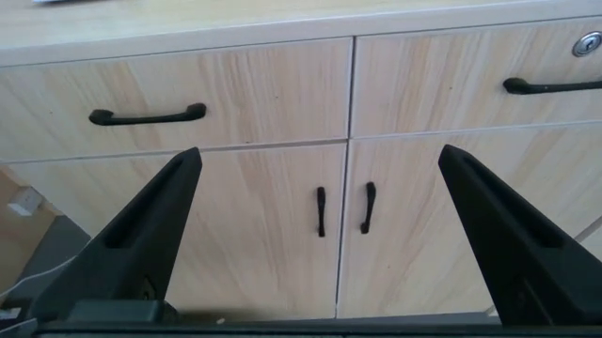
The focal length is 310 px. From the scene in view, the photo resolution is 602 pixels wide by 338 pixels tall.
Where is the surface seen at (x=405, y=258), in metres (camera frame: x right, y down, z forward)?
(0.224, 0.187, 0.644)

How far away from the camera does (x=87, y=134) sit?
31.7 centimetres

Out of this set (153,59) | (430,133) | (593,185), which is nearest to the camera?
(153,59)

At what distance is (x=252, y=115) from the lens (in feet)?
1.003

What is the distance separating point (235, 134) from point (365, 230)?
291 millimetres

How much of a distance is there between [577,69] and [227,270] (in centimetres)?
63.7

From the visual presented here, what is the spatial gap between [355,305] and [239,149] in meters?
0.727

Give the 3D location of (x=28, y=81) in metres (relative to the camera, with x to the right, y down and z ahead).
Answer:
(-0.232, -0.077, 0.262)

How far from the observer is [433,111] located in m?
0.320

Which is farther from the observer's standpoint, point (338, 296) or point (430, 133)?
point (338, 296)

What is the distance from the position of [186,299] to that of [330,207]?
22.26 inches

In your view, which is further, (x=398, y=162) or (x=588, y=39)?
(x=398, y=162)

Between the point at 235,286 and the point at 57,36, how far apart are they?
612 mm

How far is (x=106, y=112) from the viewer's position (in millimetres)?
293

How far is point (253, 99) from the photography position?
11.40 inches

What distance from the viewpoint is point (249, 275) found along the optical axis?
2.230ft

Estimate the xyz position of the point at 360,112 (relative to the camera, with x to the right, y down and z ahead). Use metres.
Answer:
(0.063, -0.059, 0.313)

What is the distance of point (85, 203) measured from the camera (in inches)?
16.68

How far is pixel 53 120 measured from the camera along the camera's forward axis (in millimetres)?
299

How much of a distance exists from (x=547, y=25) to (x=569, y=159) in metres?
0.256

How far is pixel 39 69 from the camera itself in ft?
0.823

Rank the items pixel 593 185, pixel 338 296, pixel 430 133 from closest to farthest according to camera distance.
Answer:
pixel 430 133 < pixel 593 185 < pixel 338 296

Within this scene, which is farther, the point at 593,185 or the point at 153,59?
the point at 593,185
